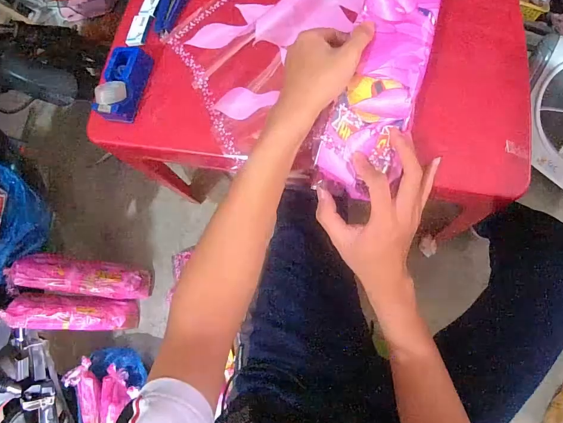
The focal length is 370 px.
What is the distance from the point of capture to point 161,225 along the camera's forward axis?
3.175 ft

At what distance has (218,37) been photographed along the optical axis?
46.5 cm

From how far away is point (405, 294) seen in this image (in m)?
0.385

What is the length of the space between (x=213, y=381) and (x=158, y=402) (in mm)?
87

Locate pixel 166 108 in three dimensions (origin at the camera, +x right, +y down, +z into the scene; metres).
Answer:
(-0.161, -0.142, 0.482)

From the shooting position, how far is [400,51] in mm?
359

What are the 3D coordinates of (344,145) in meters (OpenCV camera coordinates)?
(0.064, -0.067, 0.370)

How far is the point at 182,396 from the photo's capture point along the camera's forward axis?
266 millimetres

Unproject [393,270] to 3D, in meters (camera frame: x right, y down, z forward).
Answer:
(0.118, 0.063, 0.373)

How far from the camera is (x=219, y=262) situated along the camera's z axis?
0.338 metres

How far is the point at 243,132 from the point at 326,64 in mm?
156

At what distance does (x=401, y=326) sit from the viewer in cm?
36.9

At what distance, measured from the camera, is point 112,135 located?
0.490 meters

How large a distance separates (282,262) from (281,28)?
372mm

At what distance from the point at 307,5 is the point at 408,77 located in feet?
0.583

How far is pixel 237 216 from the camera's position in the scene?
33.8cm
